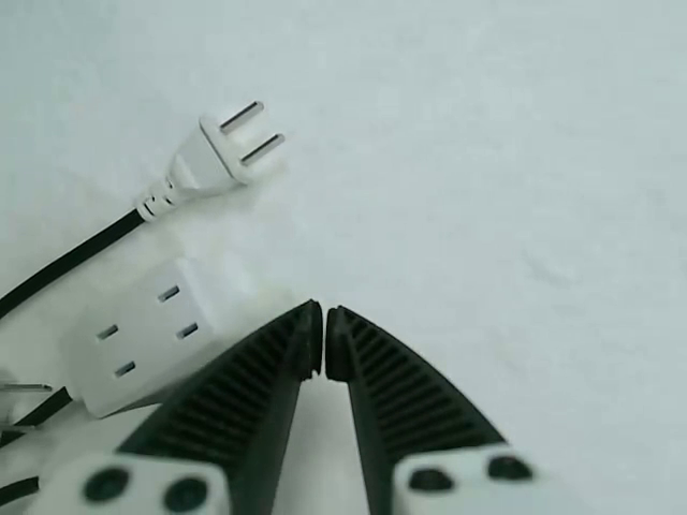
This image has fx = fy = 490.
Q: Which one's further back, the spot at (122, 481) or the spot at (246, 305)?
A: the spot at (246, 305)
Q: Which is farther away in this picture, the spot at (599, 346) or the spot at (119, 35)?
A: the spot at (119, 35)
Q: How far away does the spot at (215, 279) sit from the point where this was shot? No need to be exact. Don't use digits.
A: sixteen centimetres
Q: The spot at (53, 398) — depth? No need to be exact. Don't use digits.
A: sixteen centimetres
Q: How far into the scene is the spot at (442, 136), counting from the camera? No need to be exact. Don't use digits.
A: sixteen centimetres
